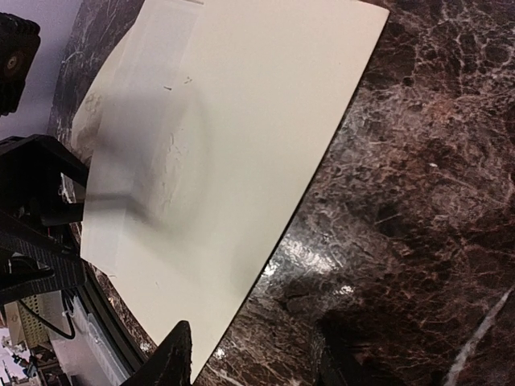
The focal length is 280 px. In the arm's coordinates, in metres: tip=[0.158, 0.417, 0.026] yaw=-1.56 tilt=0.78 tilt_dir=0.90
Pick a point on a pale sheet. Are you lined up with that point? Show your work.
Pale sheet: pixel (224, 108)
Going straight down, the gripper lands at: (275, 318)
Gap right in the picture ~ -0.025 m
Gap up in the picture ~ 0.091 m
Picture right, in the arm's axes = (cos(yaw), sin(yaw)) = (cos(-1.56), sin(-1.56)) = (0.011, -1.000)
Picture up, in the arm's axes = (-sin(yaw), cos(yaw)) = (1.000, 0.011)
Move = gap right * picture right + gap up * picture up = -0.025 * (0.011, -1.000) + 0.091 * (1.000, 0.011) = (0.091, 0.026) m
Goal = tip + move = (0.158, 0.417) + (0.091, 0.026) = (0.249, 0.443) m
Distance to move = sqrt(0.091**2 + 0.026**2) = 0.095 m
Lined up (within 0.02 m)? 0.095 >= 0.02, so no
